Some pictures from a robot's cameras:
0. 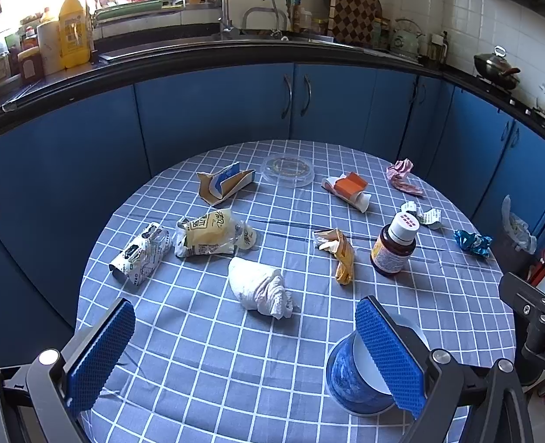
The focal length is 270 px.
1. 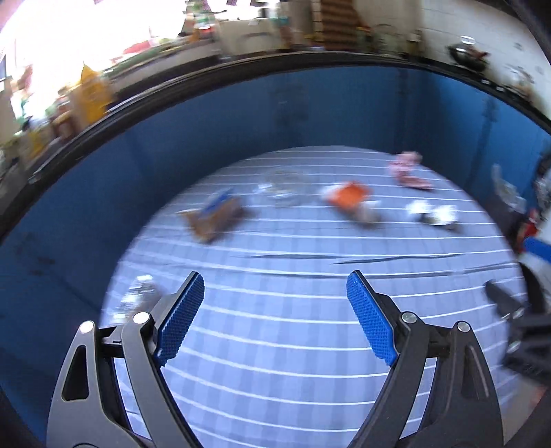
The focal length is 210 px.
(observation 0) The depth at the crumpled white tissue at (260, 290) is 9.2 in.
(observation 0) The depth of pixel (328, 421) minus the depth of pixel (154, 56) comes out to -8.3 in.
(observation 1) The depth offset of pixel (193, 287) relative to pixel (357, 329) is -2.7 in.
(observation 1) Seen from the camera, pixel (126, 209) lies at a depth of 14.7 in.
